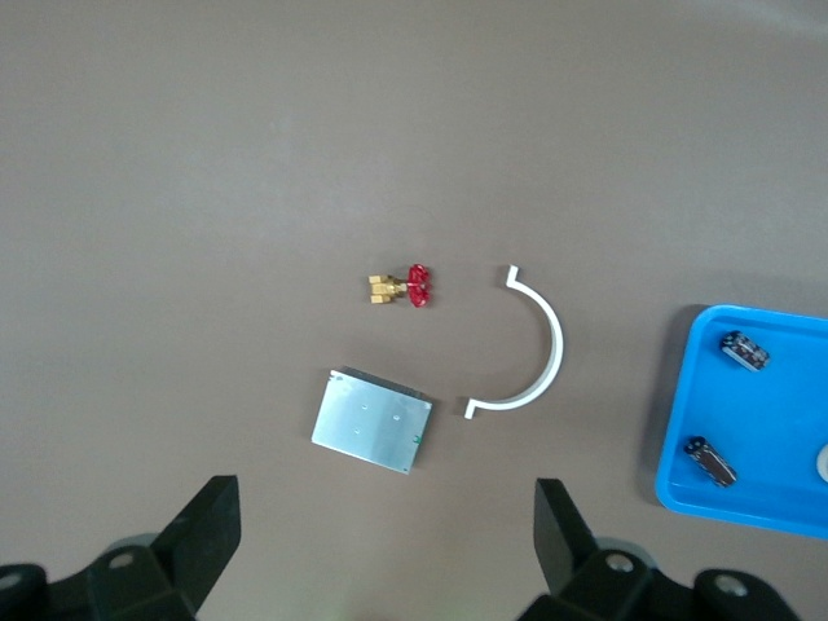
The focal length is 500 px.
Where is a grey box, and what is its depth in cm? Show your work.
Location: (371, 419)
Edges: (322, 402), (422, 435)
Apparent span = sqrt((422 - 322)**2 + (435 - 402)**2) = 105 px
Real span ~ 13.2 cm
Depth = focal length * real span / apparent span = 500 * 13.2 / 105 = 62.9 cm
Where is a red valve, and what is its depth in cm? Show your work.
Location: (418, 283)
Edges: (418, 264), (418, 307)
Apparent span = 307 - 264 = 43 px
Real span ~ 5.1 cm
Depth = focal length * real span / apparent span = 500 * 5.1 / 43 = 59.3 cm
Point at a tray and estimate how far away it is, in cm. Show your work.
Location: (763, 419)
Edges: (739, 523), (772, 311)
Apparent span = sqrt((772 - 739)**2 + (523 - 311)**2) = 215 px
Real span ~ 26.0 cm
Depth = focal length * real span / apparent span = 500 * 26.0 / 215 = 60.5 cm
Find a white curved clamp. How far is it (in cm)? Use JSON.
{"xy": [556, 352], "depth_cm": 60.8}
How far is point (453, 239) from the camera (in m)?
0.63
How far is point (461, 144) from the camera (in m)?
0.61
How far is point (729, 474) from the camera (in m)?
0.60
